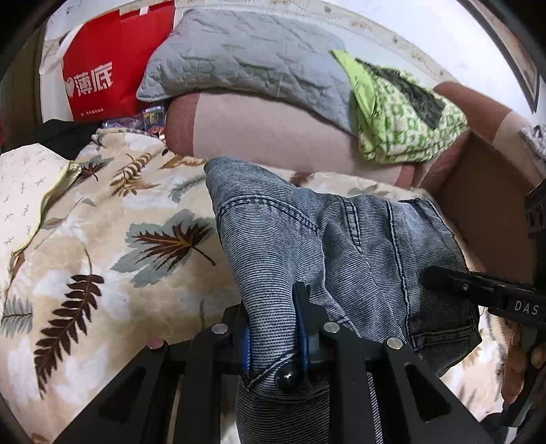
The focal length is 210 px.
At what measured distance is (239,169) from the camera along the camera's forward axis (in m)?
0.16

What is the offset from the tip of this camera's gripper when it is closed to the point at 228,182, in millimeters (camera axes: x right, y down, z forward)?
(-30, -70, 8)

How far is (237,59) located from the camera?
35.5 cm

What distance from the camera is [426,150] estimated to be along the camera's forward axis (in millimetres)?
498

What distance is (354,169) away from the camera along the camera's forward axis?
1.805ft

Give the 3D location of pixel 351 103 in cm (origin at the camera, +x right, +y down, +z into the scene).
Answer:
(20.7, -34.0, 43.7)

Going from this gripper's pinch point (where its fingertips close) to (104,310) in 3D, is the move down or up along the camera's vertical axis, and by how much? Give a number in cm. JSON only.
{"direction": "down", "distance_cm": 5.4}

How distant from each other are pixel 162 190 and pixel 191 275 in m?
0.20

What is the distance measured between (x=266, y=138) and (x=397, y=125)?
342 mm

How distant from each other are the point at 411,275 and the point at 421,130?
1.708 feet

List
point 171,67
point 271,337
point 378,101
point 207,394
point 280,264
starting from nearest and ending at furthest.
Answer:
point 207,394
point 271,337
point 280,264
point 171,67
point 378,101

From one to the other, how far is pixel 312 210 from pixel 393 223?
0.07m

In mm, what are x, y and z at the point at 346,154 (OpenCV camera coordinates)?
(204, -220, 523)

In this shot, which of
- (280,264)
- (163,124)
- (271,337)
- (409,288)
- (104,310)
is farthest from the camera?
(163,124)

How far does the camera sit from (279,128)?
0.48 meters

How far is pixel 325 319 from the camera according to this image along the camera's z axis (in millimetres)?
83

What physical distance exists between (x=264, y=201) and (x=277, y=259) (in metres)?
0.04

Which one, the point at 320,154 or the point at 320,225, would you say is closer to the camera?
the point at 320,225

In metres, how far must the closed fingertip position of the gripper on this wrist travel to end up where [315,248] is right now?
0.04

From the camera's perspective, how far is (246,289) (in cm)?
9.5

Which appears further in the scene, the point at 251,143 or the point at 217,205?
the point at 251,143

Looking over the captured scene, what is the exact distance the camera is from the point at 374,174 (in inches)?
22.05

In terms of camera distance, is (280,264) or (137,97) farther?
(137,97)

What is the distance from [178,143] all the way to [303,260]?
506 mm

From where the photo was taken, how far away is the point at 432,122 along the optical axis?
1.359 feet

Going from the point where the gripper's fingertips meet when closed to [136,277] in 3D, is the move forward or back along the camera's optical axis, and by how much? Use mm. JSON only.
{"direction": "forward", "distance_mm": 89}

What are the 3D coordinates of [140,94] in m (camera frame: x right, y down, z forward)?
(-0.332, -0.354, 0.362)
